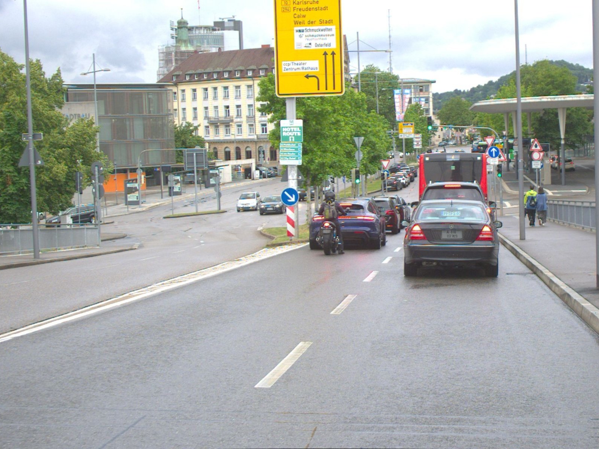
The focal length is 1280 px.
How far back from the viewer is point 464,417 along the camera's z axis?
28.4ft

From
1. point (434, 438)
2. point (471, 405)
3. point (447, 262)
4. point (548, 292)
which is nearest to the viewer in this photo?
point (434, 438)

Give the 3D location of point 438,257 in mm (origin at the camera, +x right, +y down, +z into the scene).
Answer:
(2414, 569, 22245)

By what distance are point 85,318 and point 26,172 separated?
30401 millimetres

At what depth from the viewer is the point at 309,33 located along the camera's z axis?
4300cm

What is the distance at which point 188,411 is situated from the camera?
883 centimetres

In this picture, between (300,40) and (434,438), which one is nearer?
(434,438)

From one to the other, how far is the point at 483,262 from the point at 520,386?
481 inches

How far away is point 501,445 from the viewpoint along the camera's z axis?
775 centimetres

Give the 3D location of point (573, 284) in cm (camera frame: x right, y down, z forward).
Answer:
(410, 89, 1910)

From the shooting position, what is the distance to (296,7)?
42996 mm

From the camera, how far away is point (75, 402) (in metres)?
9.14

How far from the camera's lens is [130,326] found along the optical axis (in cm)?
1454

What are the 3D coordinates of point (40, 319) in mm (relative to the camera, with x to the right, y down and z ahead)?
(-3117, 1140, 15505)

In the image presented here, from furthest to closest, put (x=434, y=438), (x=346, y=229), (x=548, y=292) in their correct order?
(x=346, y=229), (x=548, y=292), (x=434, y=438)

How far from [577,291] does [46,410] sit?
33.7ft

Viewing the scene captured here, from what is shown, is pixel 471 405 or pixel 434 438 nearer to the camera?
pixel 434 438

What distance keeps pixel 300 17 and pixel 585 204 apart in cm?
1288

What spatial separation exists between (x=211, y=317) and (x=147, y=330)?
170cm

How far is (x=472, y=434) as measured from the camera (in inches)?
317

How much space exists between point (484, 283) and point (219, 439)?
548 inches

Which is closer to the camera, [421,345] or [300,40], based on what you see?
[421,345]

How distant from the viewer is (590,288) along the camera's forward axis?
18.1m
